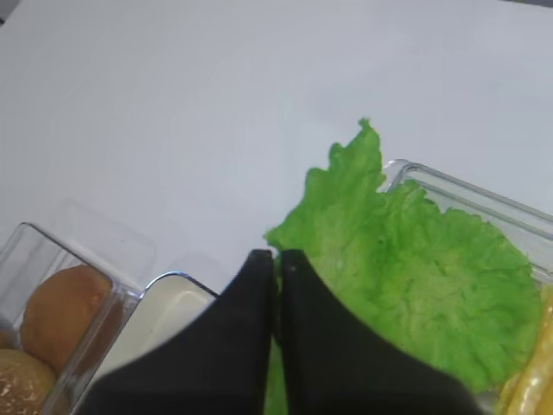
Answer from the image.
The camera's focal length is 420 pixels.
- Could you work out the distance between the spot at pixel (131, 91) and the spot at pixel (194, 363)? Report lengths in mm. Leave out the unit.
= 468
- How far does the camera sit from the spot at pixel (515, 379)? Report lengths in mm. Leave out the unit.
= 235
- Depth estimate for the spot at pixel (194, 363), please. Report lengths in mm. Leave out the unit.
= 62
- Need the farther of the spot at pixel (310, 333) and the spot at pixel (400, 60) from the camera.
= spot at pixel (400, 60)
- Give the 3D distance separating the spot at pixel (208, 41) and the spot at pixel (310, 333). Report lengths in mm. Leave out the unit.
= 448
